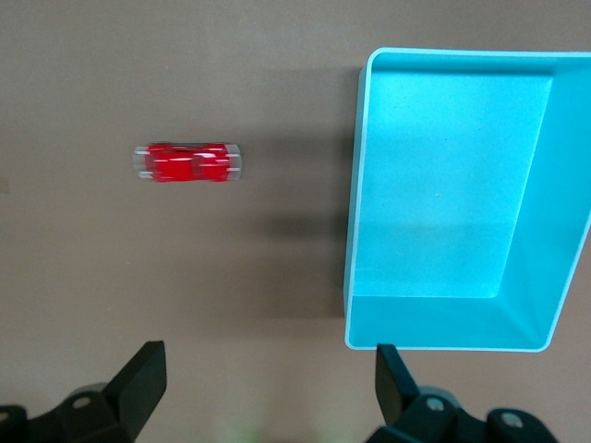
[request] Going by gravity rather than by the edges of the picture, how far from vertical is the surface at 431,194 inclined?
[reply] ~90°.
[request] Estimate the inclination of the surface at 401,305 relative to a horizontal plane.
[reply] ~87°.
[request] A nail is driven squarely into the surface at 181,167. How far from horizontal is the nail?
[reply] ~80°.
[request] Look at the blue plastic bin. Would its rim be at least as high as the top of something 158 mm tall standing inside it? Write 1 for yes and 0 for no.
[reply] 0
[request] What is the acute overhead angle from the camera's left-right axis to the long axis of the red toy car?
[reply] ~1°.
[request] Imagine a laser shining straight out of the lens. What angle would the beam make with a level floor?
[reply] ~69°.
